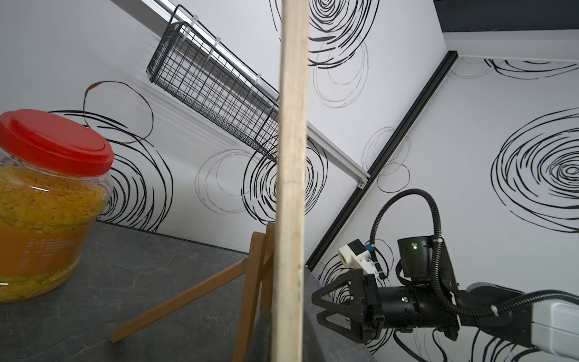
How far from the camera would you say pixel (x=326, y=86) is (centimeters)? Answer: 67.9 cm.
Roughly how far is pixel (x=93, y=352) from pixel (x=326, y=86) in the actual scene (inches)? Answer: 27.7 in.
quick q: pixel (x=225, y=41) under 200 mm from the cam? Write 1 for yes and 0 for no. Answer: 0
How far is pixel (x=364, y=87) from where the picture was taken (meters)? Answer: 0.752 m.
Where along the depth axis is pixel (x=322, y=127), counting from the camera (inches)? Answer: 28.8 in.
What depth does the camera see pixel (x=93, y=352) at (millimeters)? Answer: 286 mm.
